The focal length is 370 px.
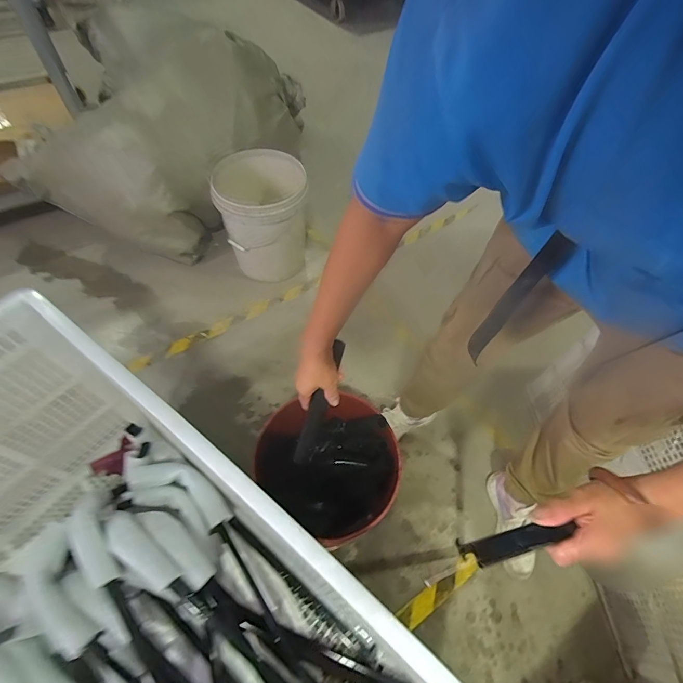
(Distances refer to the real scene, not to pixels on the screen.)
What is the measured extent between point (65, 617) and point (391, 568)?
71.8cm

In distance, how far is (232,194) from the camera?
1310 mm

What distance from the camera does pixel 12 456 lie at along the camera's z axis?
2.630 ft

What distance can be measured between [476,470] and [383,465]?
0.484 meters

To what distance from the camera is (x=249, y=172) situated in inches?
51.70

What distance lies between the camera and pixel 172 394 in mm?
1220

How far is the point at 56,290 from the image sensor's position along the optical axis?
1416 mm

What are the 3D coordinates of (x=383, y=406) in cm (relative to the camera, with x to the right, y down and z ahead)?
(14.4, 22.0, 126.3)

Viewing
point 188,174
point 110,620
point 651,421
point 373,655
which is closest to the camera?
point 651,421

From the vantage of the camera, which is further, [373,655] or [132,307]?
[132,307]

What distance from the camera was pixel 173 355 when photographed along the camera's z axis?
51.69 inches

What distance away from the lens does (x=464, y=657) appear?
0.909 metres

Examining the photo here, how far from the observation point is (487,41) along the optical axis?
19.1 centimetres

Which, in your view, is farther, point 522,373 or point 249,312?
point 249,312

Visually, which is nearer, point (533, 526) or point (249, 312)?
point (533, 526)

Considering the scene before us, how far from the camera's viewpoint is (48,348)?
724 mm

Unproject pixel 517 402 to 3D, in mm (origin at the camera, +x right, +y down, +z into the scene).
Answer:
(592, 204, 1250)

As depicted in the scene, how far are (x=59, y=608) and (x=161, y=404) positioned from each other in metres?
0.536

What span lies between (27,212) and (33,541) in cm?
135.0

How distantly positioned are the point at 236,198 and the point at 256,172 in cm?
11.7

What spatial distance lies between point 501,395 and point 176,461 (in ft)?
3.356

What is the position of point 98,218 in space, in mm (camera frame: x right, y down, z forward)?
(-827, -420, 1263)

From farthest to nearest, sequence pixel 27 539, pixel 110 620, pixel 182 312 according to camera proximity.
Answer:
1. pixel 182 312
2. pixel 27 539
3. pixel 110 620
